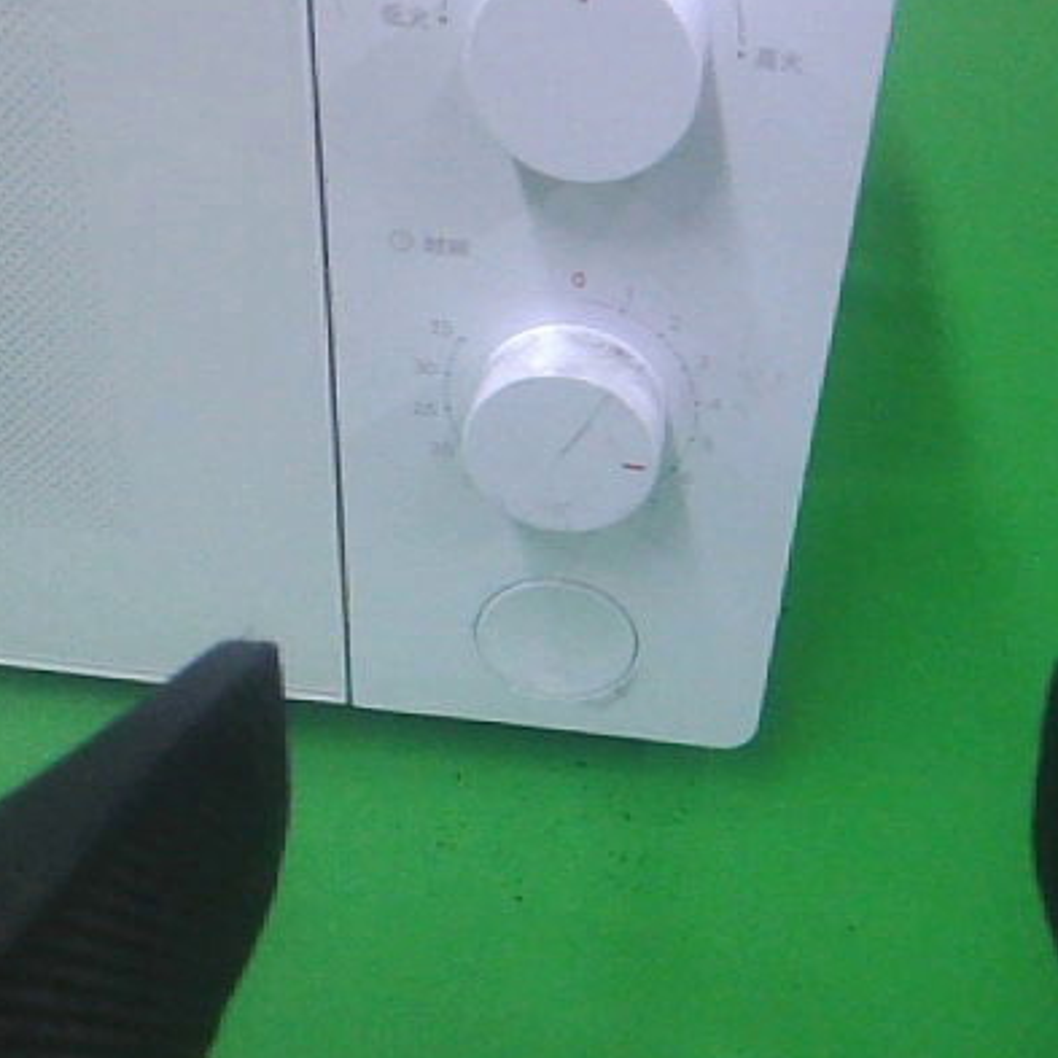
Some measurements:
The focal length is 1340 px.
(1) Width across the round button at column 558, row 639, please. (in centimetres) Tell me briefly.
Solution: Just about 4 cm.
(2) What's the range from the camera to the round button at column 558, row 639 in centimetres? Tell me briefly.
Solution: That's 29 cm.
